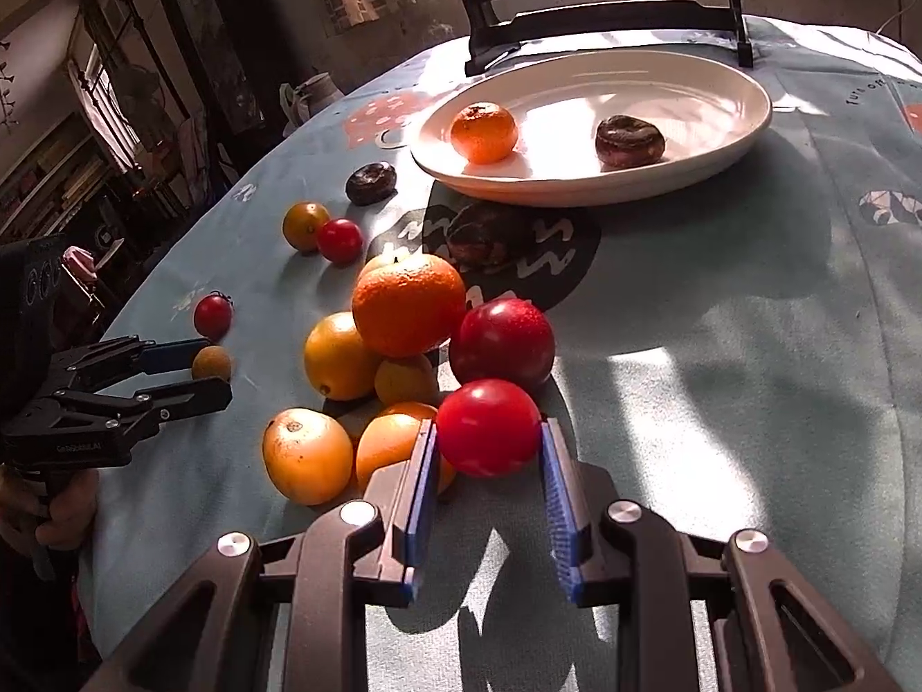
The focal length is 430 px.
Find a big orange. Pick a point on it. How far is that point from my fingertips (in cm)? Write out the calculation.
Where the fingertips would meet: pixel (497, 442), depth ≈ 12.9 cm
Big orange: pixel (408, 305), depth ≈ 15.1 cm
Forward = object depth − fingertip depth = 15.1 − 12.9 = 2.2 cm
Right of the fingertips ≈ -3.2 cm
Down from the fingertips ≈ -4.3 cm
Straight-line distance = √(forward² + right² + down²) = √(2.2² + (-3.2)² + (-4.3)²) = 5.8 cm
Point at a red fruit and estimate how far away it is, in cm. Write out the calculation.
Location: (504, 339)
Edges: (451, 337), (554, 347)
Size in the image = √((554 − 451)² + (347 − 337)²) = 103 px
Physical size ≈ 3.7 cm
Depth = focal length × physical size ÷ size in the image = 430 × 3.7 ÷ 103 = 15.4 cm
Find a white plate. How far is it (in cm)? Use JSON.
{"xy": [707, 108], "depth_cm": 26.3}
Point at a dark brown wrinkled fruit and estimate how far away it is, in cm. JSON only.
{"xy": [373, 183], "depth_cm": 30.7}
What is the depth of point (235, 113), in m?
1.436
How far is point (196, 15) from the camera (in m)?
1.068
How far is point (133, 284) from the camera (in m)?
2.345
